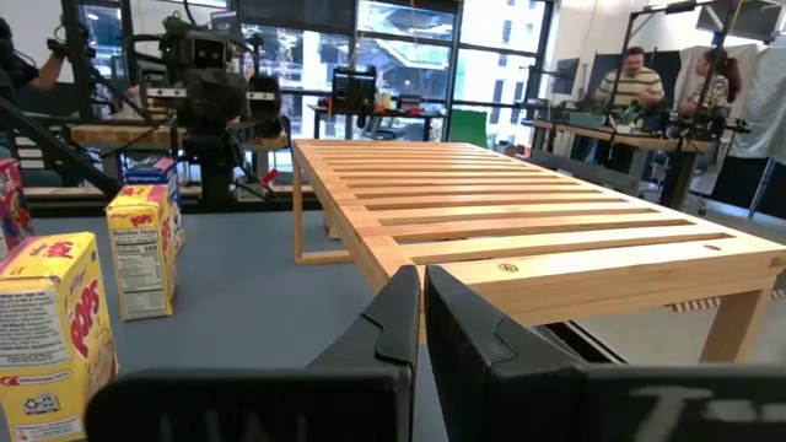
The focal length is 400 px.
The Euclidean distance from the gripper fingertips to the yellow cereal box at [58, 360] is 19.5 cm.
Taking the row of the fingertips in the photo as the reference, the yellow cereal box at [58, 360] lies below it.
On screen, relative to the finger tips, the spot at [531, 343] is lower.
